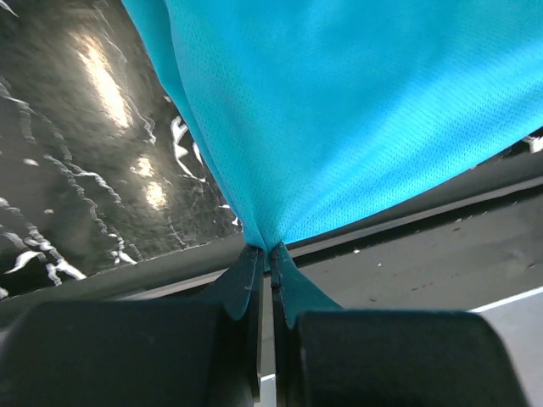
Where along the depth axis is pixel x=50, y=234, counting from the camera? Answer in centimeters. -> Estimated at 19.3 cm.
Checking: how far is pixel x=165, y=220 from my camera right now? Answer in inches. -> Depth: 8.1 in.
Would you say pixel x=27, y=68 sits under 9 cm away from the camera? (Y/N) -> N
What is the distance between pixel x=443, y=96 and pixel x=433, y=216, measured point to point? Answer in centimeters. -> I get 13.0 cm.
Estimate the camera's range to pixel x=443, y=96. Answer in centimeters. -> It's roughly 14.7 cm from the lens.
